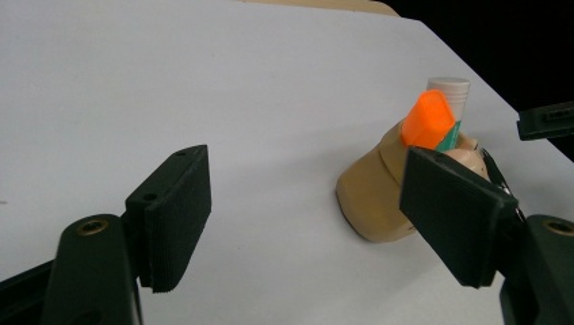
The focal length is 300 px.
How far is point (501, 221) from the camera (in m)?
0.07
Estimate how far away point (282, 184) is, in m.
0.23
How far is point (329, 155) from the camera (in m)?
0.27
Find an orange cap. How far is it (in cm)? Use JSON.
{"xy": [429, 121], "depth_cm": 15.6}
